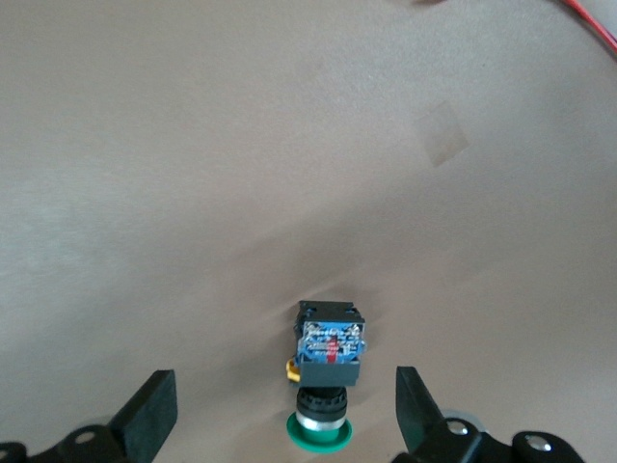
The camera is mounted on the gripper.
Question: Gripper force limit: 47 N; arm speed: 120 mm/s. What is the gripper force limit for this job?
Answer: The gripper force limit is 47 N.

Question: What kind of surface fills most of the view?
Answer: It is a plain, smooth, greyish-beige surface with soft shadows on it.

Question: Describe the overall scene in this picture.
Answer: A small device lies on a plain, pale surface, between two black gripper fingers that reach in from the bottom edge. The device has a green round end, a dark body and a clear section showing blue and red inside. A faint square patch and part of a red cable can be seen toward the upper right.

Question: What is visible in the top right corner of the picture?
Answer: Part of a red cable

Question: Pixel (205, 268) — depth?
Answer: Roughly 20.8 cm from the viewpoint.

